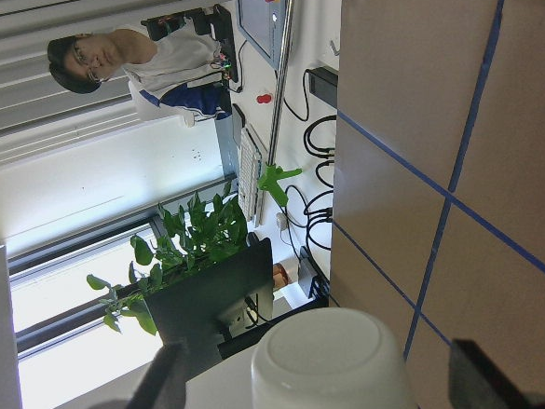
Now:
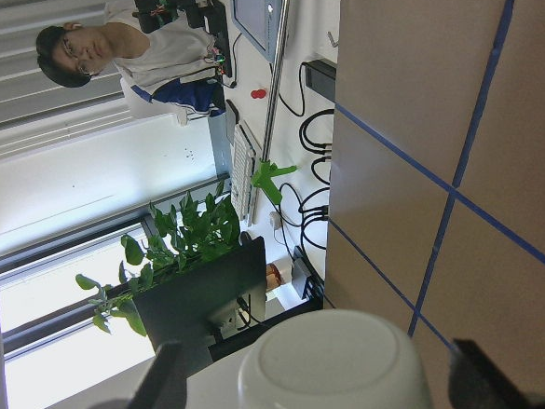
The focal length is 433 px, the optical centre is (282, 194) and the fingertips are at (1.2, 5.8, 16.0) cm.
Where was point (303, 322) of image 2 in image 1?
[303, 319]
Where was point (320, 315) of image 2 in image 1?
[318, 312]
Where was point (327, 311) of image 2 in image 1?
[325, 309]
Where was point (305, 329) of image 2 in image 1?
[305, 324]
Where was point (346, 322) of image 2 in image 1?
[339, 318]
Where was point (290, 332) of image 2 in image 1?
[292, 326]
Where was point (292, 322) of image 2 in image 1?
[294, 319]
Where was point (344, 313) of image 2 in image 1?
[339, 310]
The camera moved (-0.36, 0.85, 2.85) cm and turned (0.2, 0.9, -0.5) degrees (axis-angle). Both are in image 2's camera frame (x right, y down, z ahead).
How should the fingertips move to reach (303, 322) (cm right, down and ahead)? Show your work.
Match in image 1: (303, 319)
Lens distortion: small
With the camera's turn undone = (303, 319) rotated by (-0.2, -0.9, 0.5) degrees = (295, 321)
Parallax in x = 295 − 303 = -8 px, too small to triangulate
Depth ≈ 14.6 cm
Right of the camera = (x − centre x) × depth / focal length = (303 − 282) × 14.6 / 433 = 0.7 cm
Down from the camera = (y − centre y) × depth / focal length = (322 − 194) × 14.6 / 433 = 4.3 cm
Offset = (right, down, depth) − fingertips = (0.7, 4.3, 14.6) − (1.2, 5.8, 16.0) = (-0.5, -1.5, -1.4) cm
Between the fingers? maybe
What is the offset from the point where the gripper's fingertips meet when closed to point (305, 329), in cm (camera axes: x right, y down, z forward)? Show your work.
Match in image 1: (305, 324)
Lens distortion: small
With the camera's turn undone = (305, 324) rotated by (-0.2, -0.9, 0.5) degrees = (297, 326)
Parallax in x = 297 − 305 = -8 px, too small to triangulate
Depth ≈ 14.3 cm
Right of the camera = (x − centre x) × depth / focal length = (305 − 282) × 14.3 / 433 = 0.8 cm
Down from the camera = (y − centre y) × depth / focal length = (329 − 194) × 14.3 / 433 = 4.5 cm
Offset = (right, down, depth) − fingertips = (0.8, 4.5, 14.3) − (1.2, 5.8, 16.0) = (-0.4, -1.3, -1.7) cm
Between the fingers? maybe
